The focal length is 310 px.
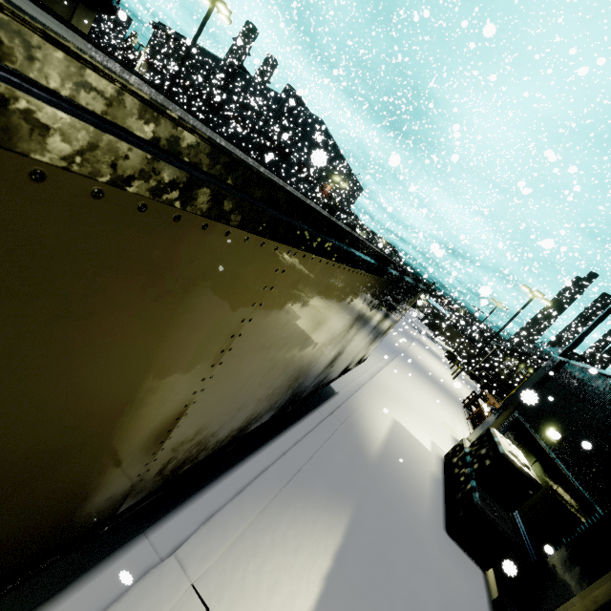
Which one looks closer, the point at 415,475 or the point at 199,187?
the point at 199,187

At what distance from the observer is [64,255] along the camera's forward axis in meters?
0.79

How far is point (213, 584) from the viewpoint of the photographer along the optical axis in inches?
122

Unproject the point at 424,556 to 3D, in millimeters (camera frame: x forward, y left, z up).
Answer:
(5480, -2132, -4496)

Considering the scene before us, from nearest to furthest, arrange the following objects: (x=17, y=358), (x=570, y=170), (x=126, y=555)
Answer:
1. (x=17, y=358)
2. (x=126, y=555)
3. (x=570, y=170)

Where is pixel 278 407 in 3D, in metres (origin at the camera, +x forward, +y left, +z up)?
(4.21, 0.38, -1.40)

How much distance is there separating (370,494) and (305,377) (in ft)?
11.3

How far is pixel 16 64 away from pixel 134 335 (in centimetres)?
85

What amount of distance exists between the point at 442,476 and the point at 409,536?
380 cm

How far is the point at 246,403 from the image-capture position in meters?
2.95

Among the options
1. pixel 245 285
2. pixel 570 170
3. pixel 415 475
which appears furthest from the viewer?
pixel 415 475

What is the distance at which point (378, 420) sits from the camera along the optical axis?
9234 mm

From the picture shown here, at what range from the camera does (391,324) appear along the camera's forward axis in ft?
26.0

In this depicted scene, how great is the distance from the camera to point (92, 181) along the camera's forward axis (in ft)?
2.38

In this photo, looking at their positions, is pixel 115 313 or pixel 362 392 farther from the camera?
pixel 362 392

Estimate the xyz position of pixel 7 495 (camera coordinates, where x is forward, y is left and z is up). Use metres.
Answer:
(1.26, 1.23, -0.78)

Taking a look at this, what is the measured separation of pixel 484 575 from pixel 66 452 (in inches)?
325

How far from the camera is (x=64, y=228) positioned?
750mm

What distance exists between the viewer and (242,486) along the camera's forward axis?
4.49 metres

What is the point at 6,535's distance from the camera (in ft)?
4.74

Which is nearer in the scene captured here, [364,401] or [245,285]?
[245,285]

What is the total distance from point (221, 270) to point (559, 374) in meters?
13.5

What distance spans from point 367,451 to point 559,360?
872 cm
